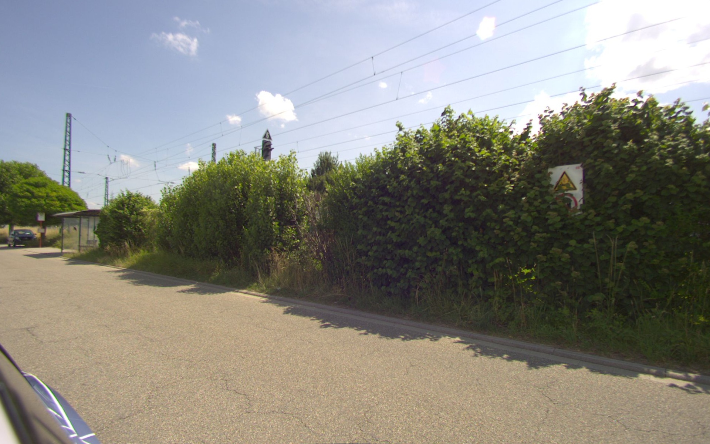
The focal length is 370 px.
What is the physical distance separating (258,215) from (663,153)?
25.9ft

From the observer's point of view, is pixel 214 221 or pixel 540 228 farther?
pixel 214 221

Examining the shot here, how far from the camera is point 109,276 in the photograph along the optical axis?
12163 millimetres

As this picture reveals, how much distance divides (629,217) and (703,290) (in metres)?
1.35

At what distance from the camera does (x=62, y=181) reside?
3709 cm

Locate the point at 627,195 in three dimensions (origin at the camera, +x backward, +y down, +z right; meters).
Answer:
(-5.25, -0.35, 3.96)

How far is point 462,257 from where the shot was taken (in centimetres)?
606

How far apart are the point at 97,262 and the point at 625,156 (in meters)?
18.6

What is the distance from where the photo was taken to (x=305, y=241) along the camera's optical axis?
9.96 metres

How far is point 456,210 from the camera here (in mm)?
6602

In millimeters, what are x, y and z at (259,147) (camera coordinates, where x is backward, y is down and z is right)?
(-24564, -4712, -5999)

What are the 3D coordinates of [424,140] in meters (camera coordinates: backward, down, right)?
(-7.89, -1.66, 1.60)

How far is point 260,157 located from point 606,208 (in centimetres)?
927

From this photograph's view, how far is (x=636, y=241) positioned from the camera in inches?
195

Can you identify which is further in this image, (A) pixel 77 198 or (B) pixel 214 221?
(A) pixel 77 198

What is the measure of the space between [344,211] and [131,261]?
10566mm

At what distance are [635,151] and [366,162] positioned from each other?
494cm

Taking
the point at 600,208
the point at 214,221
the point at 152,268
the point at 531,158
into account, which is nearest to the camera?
the point at 600,208

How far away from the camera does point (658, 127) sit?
5023 millimetres

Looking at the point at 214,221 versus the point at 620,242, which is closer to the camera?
the point at 620,242

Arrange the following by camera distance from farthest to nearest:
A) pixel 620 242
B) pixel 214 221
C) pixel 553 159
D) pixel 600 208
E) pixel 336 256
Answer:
1. pixel 214 221
2. pixel 336 256
3. pixel 553 159
4. pixel 600 208
5. pixel 620 242

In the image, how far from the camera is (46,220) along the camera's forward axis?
106 feet

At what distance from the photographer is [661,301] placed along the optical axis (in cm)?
491
